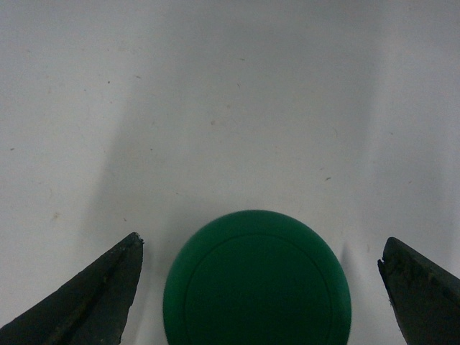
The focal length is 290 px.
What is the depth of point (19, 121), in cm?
14.5
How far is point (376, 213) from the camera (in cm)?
13.9
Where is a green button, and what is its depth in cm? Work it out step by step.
Location: (254, 279)
Endpoints: (167, 277), (344, 277)
Span in pixels = 344 - 167 = 177 px
Physical span ~ 4.7 cm
Depth = focal length * physical span / span in pixels = 290 * 4.7 / 177 = 7.7 cm
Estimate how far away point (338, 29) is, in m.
0.165
